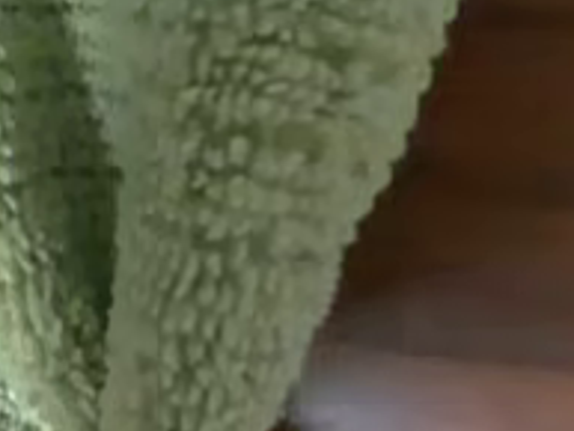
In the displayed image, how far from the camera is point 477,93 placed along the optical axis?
0.095 metres

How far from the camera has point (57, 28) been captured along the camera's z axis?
0.296ft

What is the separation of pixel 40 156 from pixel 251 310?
0.026 m

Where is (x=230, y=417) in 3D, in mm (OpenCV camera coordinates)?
(-5, 18, 85)

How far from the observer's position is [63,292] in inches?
3.77

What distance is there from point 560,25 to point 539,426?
4.3cm

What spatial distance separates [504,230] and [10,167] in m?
0.049

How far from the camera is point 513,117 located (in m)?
0.096

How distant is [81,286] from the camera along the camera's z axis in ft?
0.316

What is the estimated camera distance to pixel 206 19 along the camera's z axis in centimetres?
8.3

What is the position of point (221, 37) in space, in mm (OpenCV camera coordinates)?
(-6, -15, 83)

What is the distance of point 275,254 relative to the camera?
0.086 metres

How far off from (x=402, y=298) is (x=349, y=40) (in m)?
0.030

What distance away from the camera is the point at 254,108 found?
8.4 centimetres

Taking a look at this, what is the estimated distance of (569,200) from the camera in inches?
3.87

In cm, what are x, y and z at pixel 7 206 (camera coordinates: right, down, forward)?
(-2.8, -0.1, 9.3)

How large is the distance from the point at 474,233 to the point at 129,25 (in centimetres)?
4.0
